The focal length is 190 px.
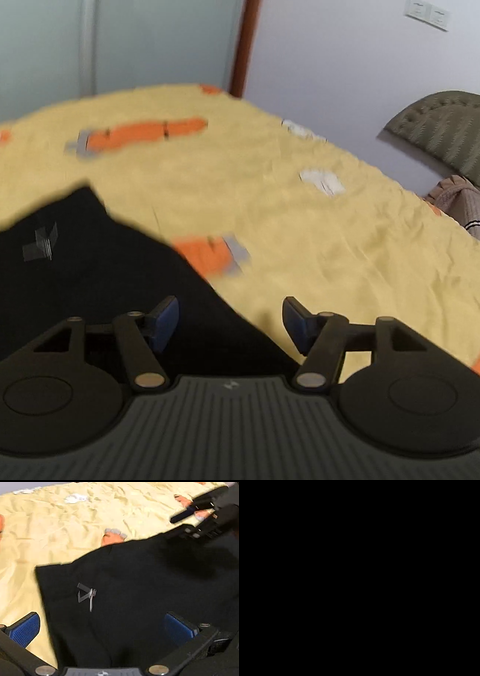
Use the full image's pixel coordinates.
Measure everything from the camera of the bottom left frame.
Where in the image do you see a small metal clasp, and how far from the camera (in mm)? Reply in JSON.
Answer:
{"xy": [87, 595], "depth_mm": 262}

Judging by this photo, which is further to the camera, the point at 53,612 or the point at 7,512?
the point at 7,512

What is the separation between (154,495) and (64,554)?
414 millimetres

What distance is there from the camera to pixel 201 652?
7.5cm

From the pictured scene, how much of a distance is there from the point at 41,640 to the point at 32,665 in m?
0.154

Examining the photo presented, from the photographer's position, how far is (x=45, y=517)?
1.323 ft

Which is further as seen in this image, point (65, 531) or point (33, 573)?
point (65, 531)

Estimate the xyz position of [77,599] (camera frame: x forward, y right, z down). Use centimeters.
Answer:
(25.4, -5.5, 2.8)

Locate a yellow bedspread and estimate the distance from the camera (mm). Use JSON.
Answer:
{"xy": [53, 519], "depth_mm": 398}

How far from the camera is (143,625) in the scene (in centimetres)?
23.9

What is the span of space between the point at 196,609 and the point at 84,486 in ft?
1.711

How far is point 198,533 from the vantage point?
27.3 cm

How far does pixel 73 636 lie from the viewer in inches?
8.33

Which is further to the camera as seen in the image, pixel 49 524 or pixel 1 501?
pixel 1 501

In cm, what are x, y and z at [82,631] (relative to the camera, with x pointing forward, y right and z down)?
(21.9, -4.3, 6.1)

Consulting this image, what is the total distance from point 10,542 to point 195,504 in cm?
35.2

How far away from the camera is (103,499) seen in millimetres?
504

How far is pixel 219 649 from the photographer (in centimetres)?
8.7

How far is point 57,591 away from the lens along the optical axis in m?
0.256
